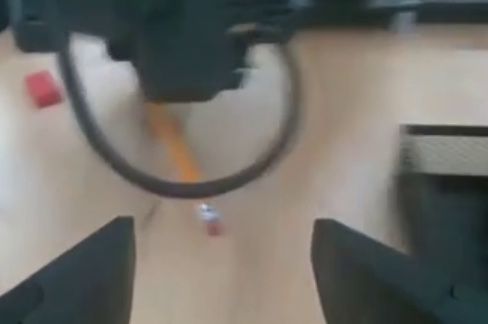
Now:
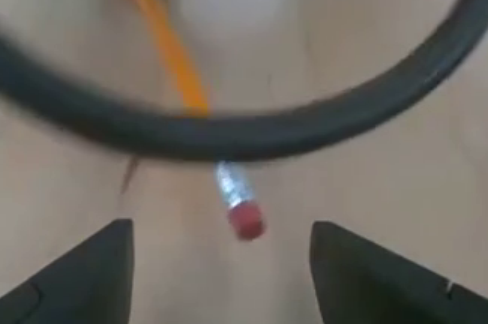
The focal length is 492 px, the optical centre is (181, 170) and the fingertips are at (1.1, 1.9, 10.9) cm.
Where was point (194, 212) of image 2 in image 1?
[188, 228]
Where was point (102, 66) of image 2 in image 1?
[143, 162]
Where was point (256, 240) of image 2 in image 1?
[219, 236]
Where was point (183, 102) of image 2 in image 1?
[186, 177]
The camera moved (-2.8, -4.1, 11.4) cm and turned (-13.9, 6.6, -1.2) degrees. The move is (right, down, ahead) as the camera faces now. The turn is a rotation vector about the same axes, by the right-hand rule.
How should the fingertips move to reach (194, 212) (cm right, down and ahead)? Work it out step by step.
Same point in image 1: (188, 228)
Lens distortion: small
Without the rotation = (188, 228) rotated by (13.9, -6.6, 1.2) degrees = (131, 107)
Shift in y = 107 − 212 = -105 px
Pixels from centre = 107 − 170 = -63 px
Depth = (focal length × move down − pixels from centre × move ahead) / shift = (492 × (-4.1) − (-63) × 11.4) / (-105) = (-2017.2 − (-718.2)) / (-105) = -1299 / (-105) = 12.4 cm
Right of the camera = (x − centre x) × depth / focal length = (194 − 181) × 12.4 / 492 = 0.3 cm
Down from the camera = (y − centre y) × depth / focal length = (212 − 170) × 12.4 / 492 = 1.1 cm
Offset = (right, down, depth) − fingertips = (0.3, 1.1, 12.4) − (1.1, 1.9, 10.9) = (-0.8, -0.8, 1.5) cm
Between the fingers? no
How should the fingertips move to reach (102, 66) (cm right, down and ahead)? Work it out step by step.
Same point in image 1: (143, 162)
Lens distortion: small
Without the rotation = (143, 162) rotated by (13.9, -6.6, 1.2) degrees = (84, 37)
Shift in y = 37 − 66 = -29 px
Pixels from centre = 37 − 170 = -133 px
Depth = (focal length × move down − pixels from centre × move ahead) / shift = (492 × (-4.1) − (-133) × 11.4) / (-29) = (-2017.2 − (-1516.2)) / (-29) = -501 / (-29) = 17.3 cm
Right of the camera = (x − centre x) × depth / focal length = (102 − 181) × 17.3 / 492 = -2.8 cm
Down from the camera = (y − centre y) × depth / focal length = (66 − 170) × 17.3 / 492 = -3.7 cm
Offset = (right, down, depth) − fingertips = (-2.8, -3.7, 17.3) − (1.1, 1.9, 10.9) = (-3.9, -5.6, 6.4) cm
Between the fingers? no
